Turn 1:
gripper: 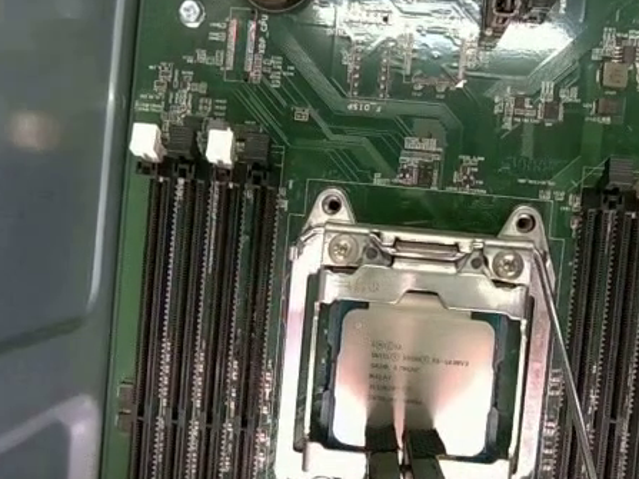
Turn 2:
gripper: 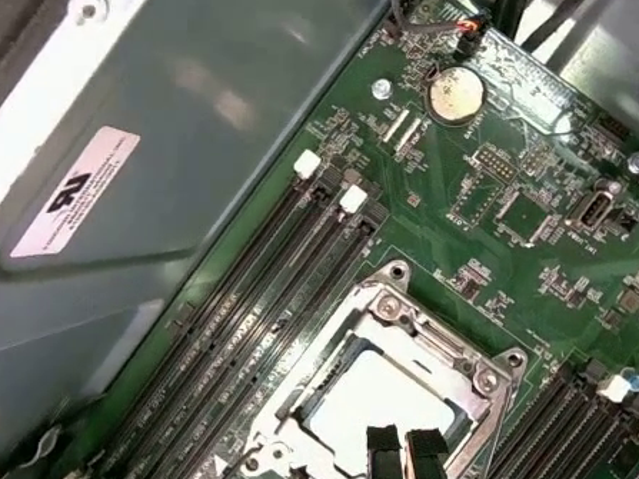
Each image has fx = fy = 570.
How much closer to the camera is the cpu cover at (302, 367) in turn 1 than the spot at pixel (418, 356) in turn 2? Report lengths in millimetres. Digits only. 41
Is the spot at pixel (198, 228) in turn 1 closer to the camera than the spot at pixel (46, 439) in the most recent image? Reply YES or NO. YES
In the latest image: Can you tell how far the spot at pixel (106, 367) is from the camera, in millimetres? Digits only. 227
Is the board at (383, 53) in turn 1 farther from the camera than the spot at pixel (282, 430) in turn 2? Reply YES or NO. NO
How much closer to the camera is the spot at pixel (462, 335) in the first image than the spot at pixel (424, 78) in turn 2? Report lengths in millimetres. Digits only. 54
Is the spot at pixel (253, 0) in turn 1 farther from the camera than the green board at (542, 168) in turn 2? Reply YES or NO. NO
